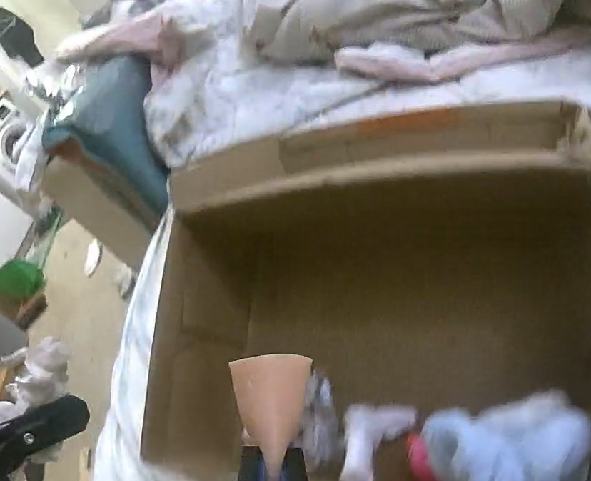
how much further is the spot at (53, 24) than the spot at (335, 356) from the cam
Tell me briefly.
256.7 cm, approximately.
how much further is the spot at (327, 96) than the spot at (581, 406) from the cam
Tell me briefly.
45.0 cm, approximately.
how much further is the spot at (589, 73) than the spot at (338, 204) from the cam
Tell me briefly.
19.5 cm, approximately.
